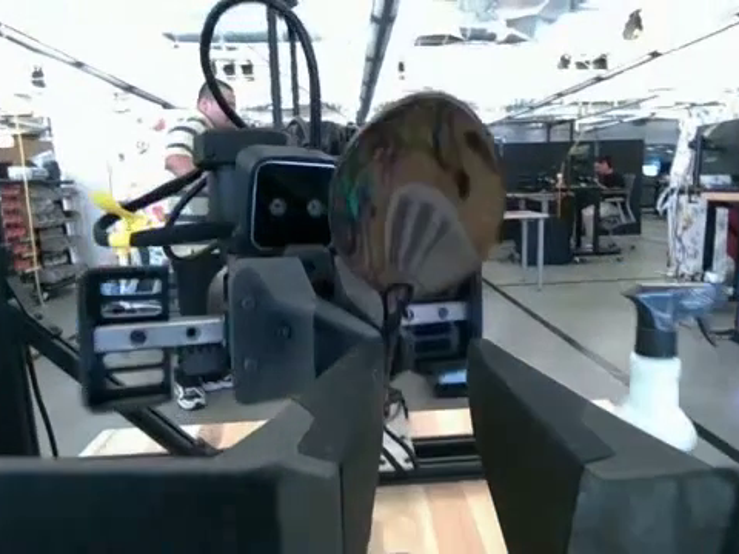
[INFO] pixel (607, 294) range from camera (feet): 14.2
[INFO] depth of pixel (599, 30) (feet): 15.5
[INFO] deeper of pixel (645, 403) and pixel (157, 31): pixel (157, 31)
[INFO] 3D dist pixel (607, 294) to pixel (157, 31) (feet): 15.4
